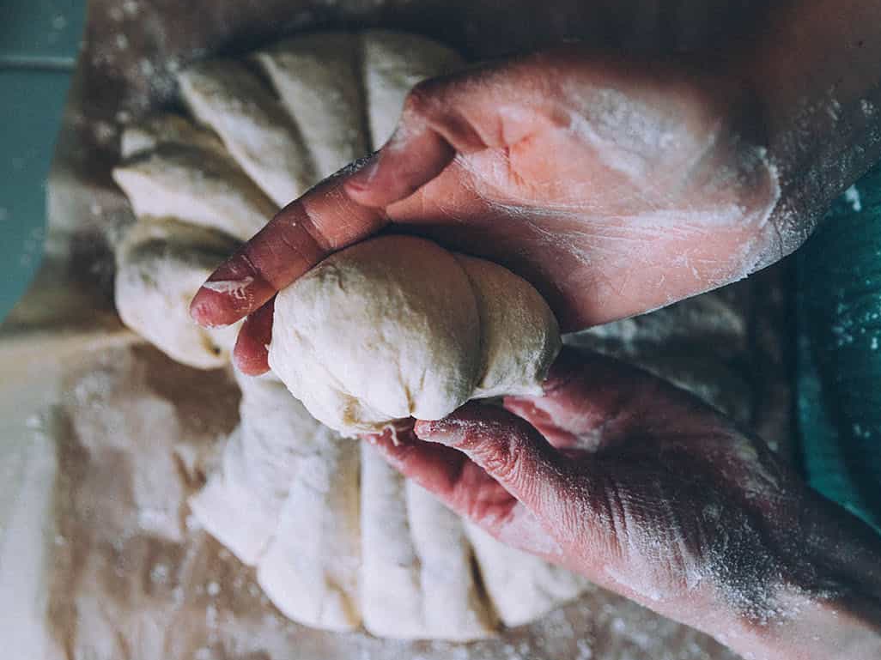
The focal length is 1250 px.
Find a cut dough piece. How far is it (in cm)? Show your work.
Location: (404, 335)
Opposite edges: (270, 342), (556, 330)
Apparent size = sqrt((556 - 270)^2 + (342 - 330)^2) = 286 px
True size: about 8.2 cm
Distance from the camera = focal length * true size / apparent size = 1250 * 8.2 / 286 = 35.8 cm
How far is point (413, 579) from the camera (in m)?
0.49
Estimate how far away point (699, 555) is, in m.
0.40
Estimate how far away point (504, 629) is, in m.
0.51
